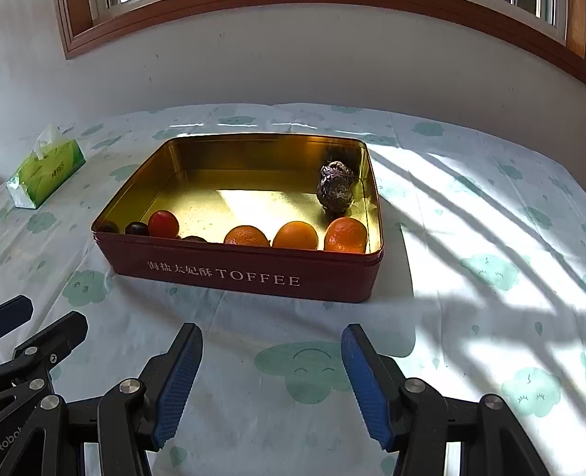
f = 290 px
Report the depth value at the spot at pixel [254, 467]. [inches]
4.9 in

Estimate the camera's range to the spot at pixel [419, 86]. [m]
0.547 m

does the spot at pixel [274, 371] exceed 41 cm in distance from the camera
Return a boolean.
false

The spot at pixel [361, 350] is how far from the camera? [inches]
3.7 in

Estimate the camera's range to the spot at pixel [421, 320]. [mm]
196 mm

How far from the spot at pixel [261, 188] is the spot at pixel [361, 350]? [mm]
249 mm

